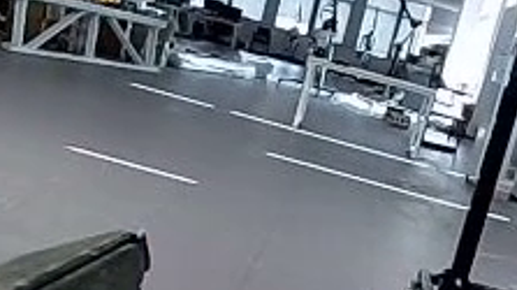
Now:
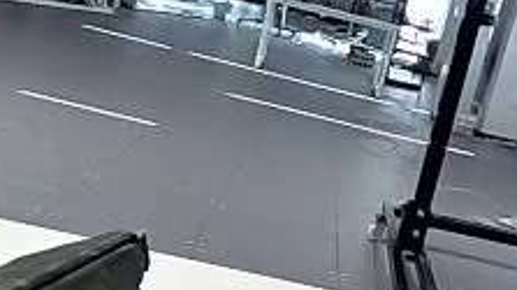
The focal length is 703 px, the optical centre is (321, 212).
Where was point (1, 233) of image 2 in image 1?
out of view
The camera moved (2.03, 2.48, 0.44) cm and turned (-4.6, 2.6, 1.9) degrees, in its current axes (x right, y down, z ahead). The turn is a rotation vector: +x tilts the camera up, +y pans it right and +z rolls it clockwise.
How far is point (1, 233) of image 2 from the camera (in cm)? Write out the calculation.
Same point in image 1: out of view, so can't triangulate
Depth by eye ≈ 38.5 cm
